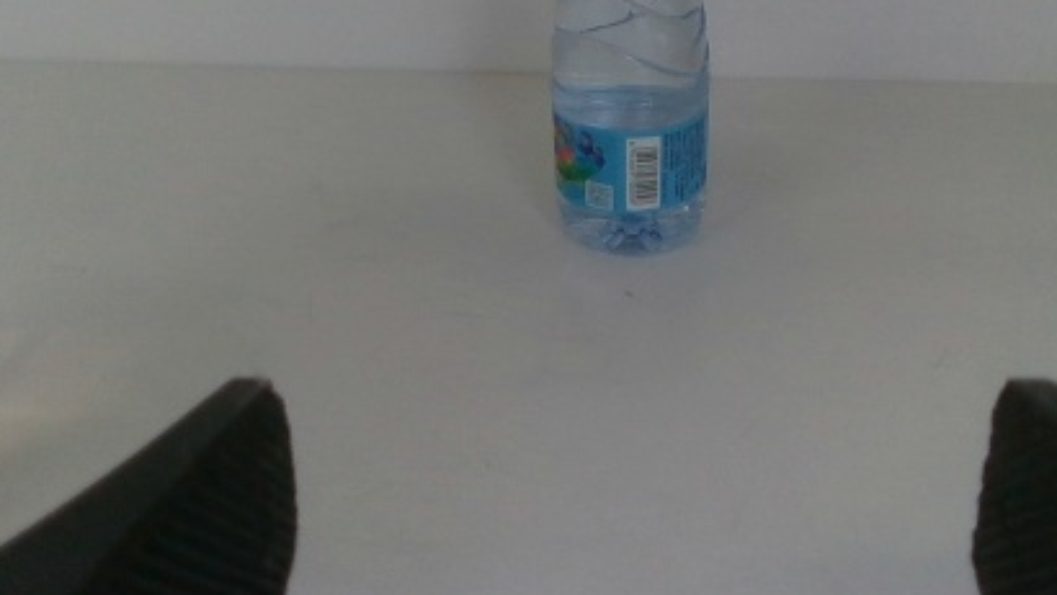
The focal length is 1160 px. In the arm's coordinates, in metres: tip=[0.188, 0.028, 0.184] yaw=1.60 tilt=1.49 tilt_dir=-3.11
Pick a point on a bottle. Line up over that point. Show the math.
Bottle: pixel (627, 37)
Where the gripper would land: below the image
Error right in the image ~ 0.010 m
Error up in the image ~ 0.334 m
Image right, in the arm's axes = (cos(yaw), sin(yaw)) = (cos(1.60), sin(1.60)) = (-0.029, 1.000)
Image up, in the arm's axes = (-sin(yaw), cos(yaw)) = (-1.000, -0.029)
Move = error right * image right + error up * image up = 0.010 * (-0.029, 1.000) + 0.334 * (-1.000, -0.029) = (-0.334, 0.000) m
Target = tip + move = (0.188, 0.028) + (-0.334, 0.000) = (-0.146, 0.028) m
Distance to move = sqrt((-0.334)**2 + 0.000**2) = 0.334 m
Lined up already (within 0.02 m)? 0.334 >= 0.02, so no
